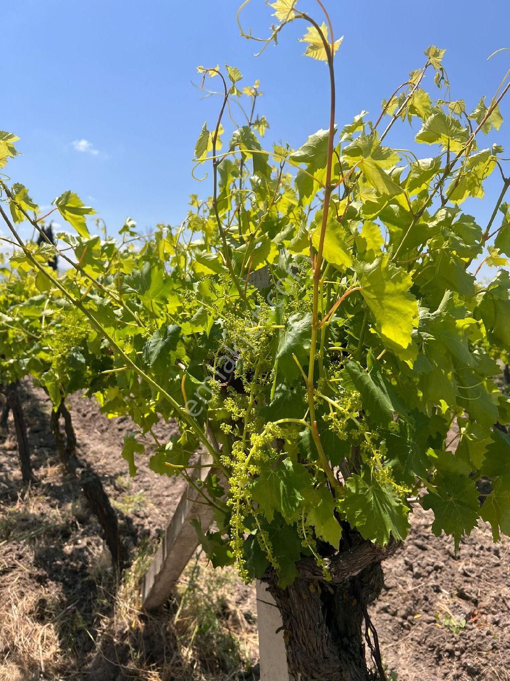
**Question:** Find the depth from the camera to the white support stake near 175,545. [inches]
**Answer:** 68.2 inches

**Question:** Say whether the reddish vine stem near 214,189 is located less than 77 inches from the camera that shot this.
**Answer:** Yes

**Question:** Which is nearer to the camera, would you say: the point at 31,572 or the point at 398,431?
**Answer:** The point at 398,431

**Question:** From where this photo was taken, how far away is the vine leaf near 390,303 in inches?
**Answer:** 29.2 inches

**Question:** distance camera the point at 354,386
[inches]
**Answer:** 33.5 inches

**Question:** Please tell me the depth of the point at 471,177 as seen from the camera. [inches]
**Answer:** 36.9 inches

